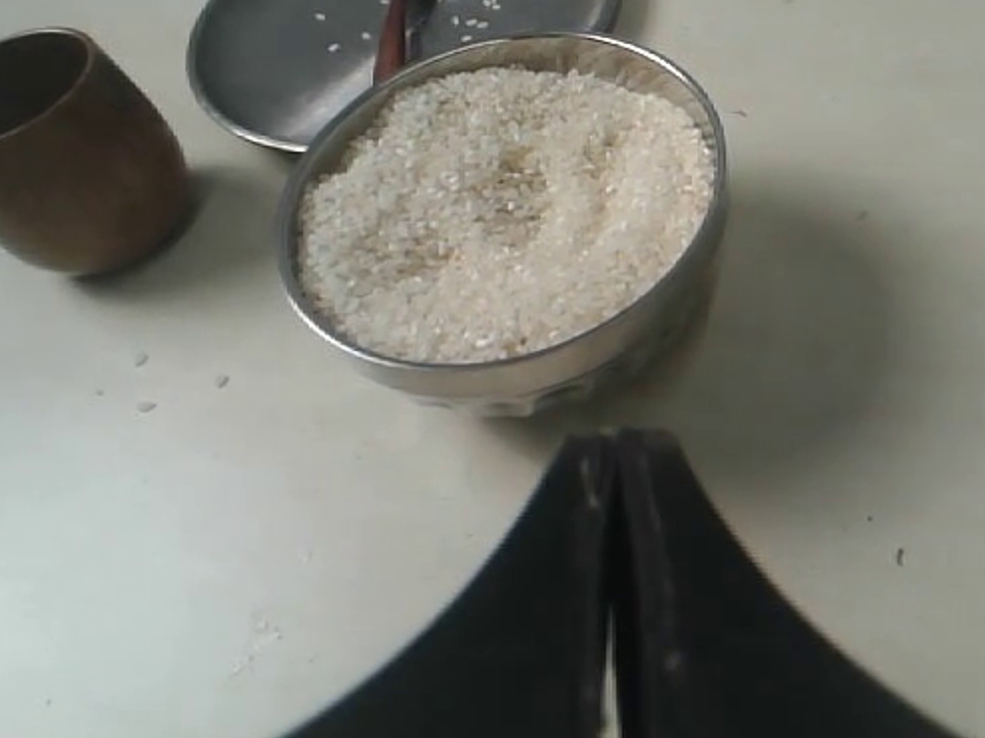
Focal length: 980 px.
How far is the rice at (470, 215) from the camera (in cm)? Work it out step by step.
Physical span: about 12.4 cm
Edge pixels: (300, 215), (702, 215)
Span in the image = 702 - 300 = 402 px
Distance = focal length * physical span / span in the image = 980 * 12.4 / 402 = 30.2 cm
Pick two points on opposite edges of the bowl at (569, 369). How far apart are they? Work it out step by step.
Physical span: about 13.5 cm
Edge pixels: (278, 225), (724, 225)
Span in the image = 724 - 278 = 446 px
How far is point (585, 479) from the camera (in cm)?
10.0
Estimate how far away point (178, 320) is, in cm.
37.0
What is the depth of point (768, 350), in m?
0.32
